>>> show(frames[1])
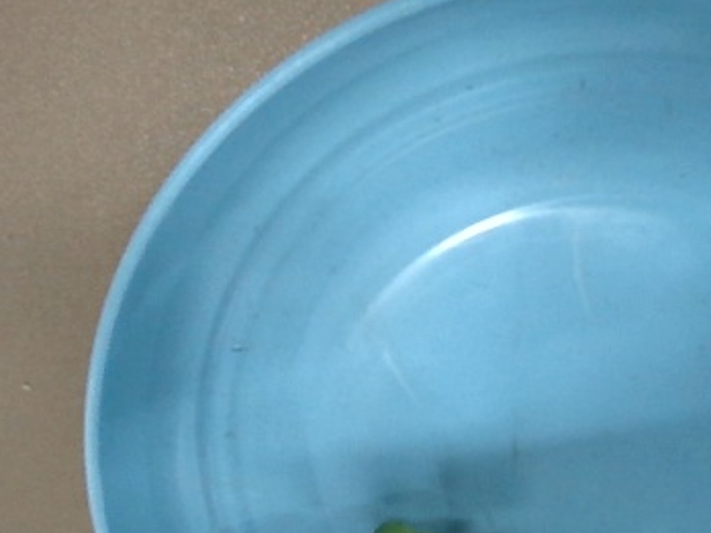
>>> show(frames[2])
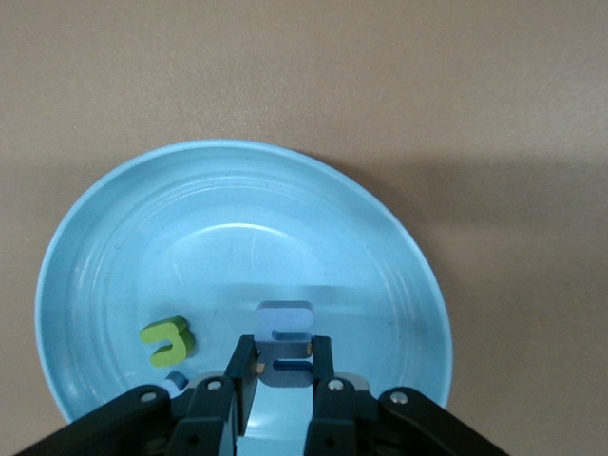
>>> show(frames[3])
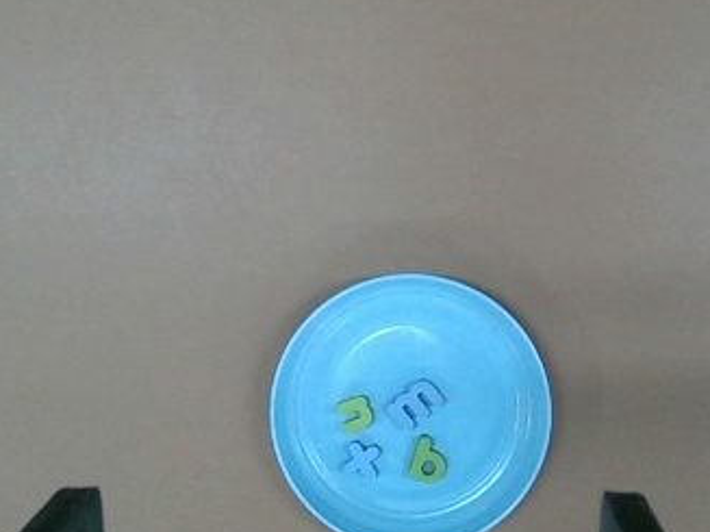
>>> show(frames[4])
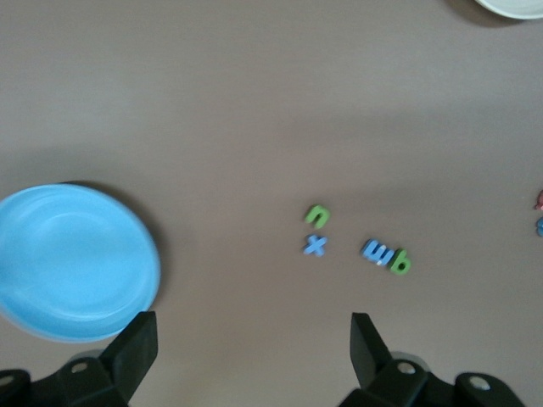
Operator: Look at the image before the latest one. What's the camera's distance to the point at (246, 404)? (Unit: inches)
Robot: 25.0 in, roughly.
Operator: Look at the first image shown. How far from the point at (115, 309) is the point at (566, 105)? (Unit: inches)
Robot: It's about 3.5 in.
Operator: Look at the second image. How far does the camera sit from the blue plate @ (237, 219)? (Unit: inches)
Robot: Looks like 7.1 in.
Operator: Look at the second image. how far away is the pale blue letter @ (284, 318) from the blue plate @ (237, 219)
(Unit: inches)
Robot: That's roughly 2.2 in.
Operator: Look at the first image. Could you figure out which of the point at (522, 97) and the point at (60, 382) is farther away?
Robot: The point at (60, 382), by depth.
